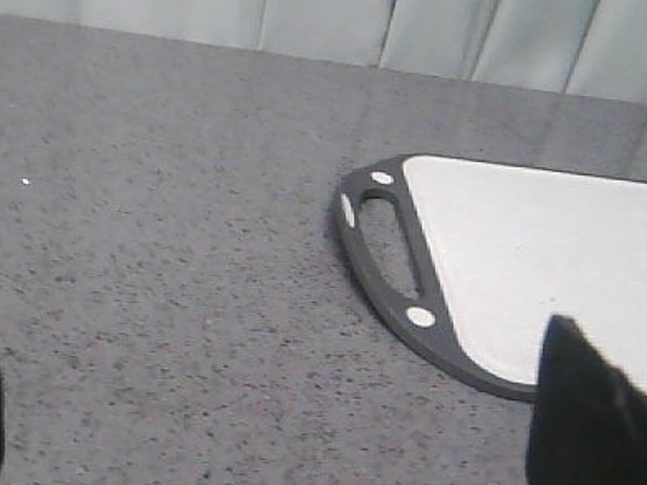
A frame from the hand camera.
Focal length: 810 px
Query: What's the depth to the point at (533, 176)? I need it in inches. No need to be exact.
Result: About 24 inches from the camera.
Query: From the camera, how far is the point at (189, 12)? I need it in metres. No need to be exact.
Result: It's 0.72 metres away.
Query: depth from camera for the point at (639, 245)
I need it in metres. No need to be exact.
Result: Estimated at 0.55 metres.
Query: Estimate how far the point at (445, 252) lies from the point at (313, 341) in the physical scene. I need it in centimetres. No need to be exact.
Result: Looks like 12 centimetres.
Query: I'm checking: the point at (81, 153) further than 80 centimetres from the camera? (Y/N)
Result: N
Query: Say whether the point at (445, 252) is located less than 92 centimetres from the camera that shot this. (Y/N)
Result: Y
